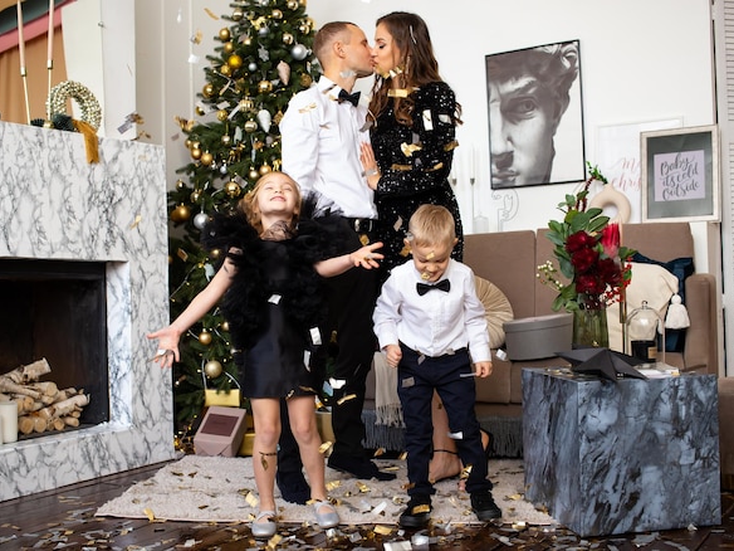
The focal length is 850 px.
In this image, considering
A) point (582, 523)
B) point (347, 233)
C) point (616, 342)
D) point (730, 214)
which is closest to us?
point (582, 523)

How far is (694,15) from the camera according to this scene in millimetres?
4344

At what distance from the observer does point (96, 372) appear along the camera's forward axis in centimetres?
372

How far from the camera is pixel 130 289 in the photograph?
3.73m

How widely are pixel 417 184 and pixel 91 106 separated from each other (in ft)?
5.37

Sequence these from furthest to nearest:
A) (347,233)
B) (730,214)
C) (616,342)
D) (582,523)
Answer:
1. (730,214)
2. (616,342)
3. (347,233)
4. (582,523)

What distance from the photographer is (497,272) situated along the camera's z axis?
13.9 ft

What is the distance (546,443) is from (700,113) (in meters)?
2.45

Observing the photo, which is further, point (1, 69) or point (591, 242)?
point (1, 69)

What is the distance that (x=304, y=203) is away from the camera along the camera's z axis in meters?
2.74

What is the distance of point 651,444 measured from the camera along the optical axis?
95.6 inches

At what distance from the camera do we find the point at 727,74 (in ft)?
14.1

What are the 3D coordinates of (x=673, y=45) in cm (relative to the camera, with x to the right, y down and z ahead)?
(158, -119, 439)

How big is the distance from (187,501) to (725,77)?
3.31 m

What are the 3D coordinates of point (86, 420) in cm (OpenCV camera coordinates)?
(-123, 64, 373)

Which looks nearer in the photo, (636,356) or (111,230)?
(636,356)

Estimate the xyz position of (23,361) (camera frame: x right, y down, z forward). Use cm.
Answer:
(-149, 37, 371)

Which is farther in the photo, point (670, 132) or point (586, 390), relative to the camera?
point (670, 132)

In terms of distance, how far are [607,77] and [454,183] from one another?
3.32 ft

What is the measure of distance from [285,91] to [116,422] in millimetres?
1930

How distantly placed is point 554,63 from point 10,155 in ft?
9.36

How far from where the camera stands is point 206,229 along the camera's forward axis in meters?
2.63

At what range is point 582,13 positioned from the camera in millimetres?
4616
